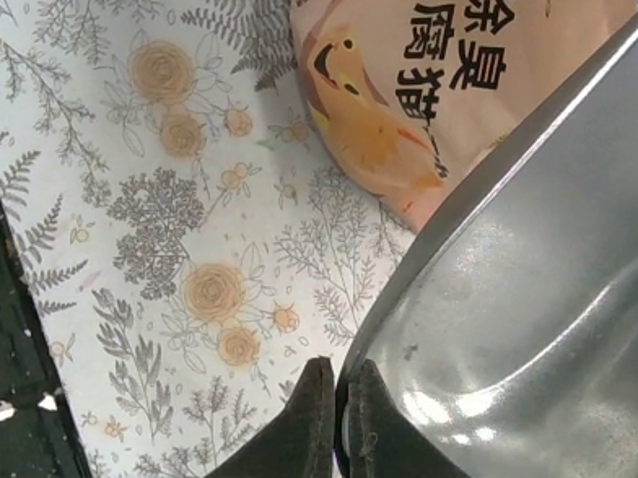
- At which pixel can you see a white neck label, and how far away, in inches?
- This photo doesn't show any white neck label.
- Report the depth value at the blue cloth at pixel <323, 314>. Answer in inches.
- I can't find the blue cloth in this picture.
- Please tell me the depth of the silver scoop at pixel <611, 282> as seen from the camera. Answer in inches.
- About 5.9in
